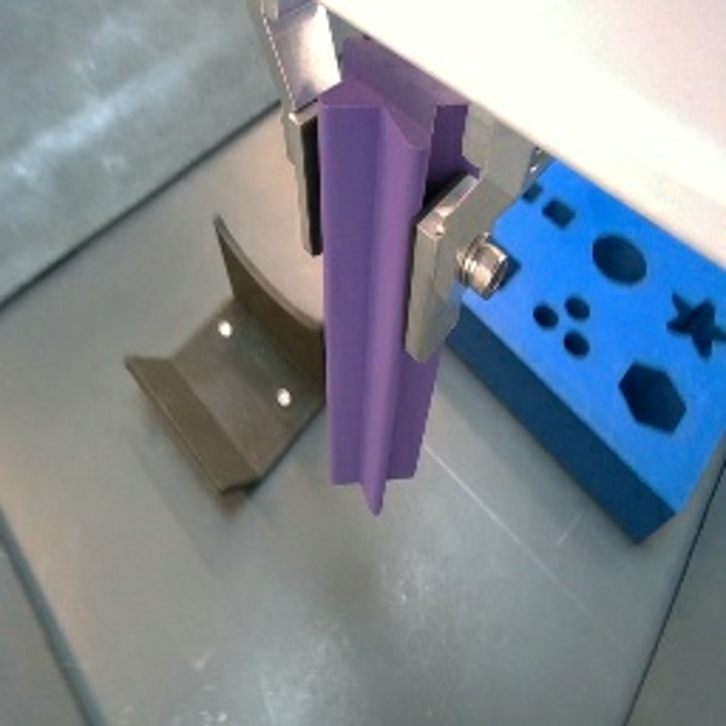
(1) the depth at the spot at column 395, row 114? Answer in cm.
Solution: 11.4
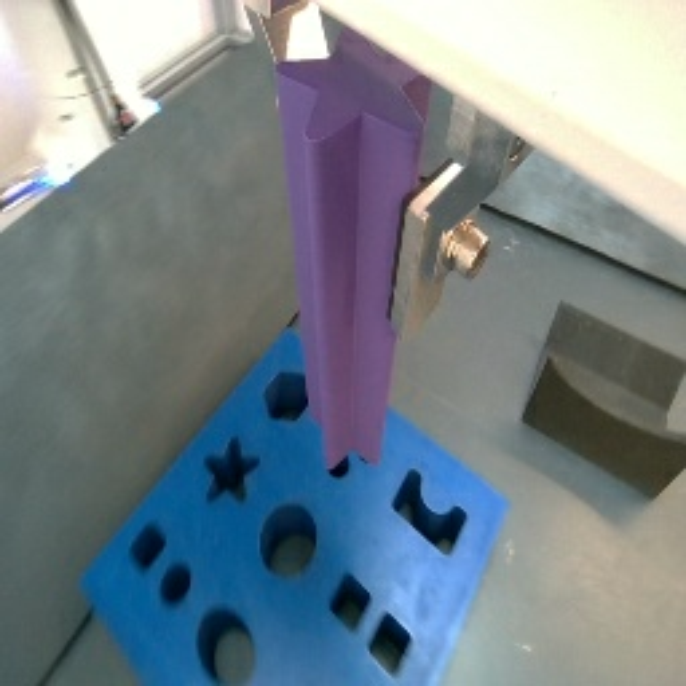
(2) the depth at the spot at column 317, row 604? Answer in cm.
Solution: 28.8
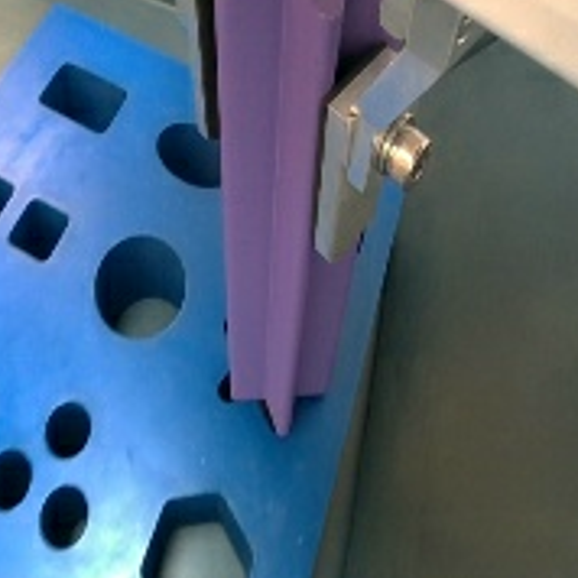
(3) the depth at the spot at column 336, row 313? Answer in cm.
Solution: 18.3
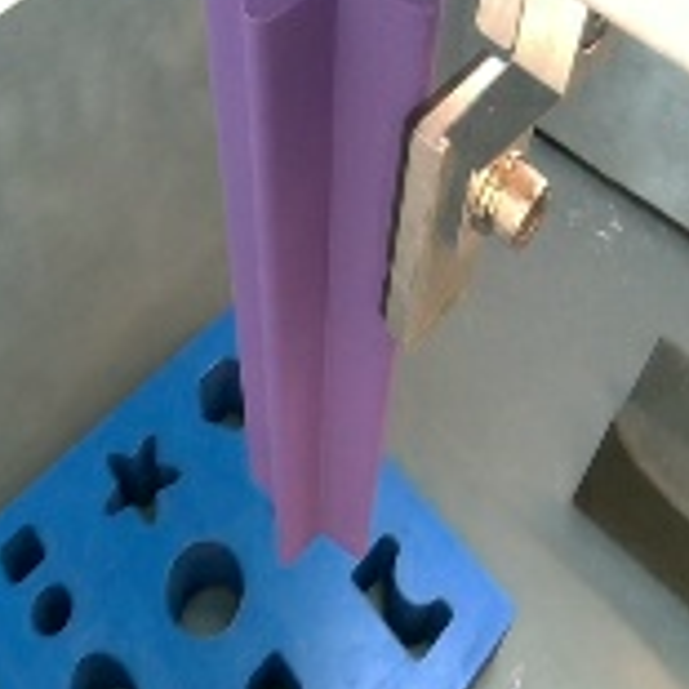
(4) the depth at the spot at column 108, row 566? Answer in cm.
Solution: 37.6
